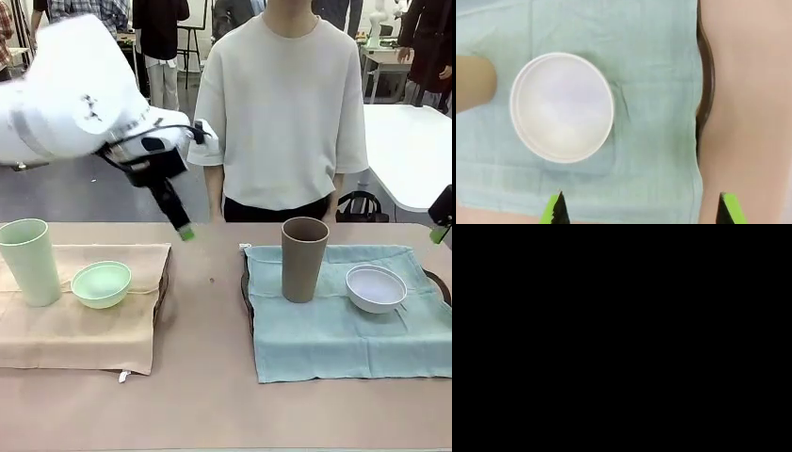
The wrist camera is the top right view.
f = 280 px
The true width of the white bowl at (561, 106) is 0.117 meters.
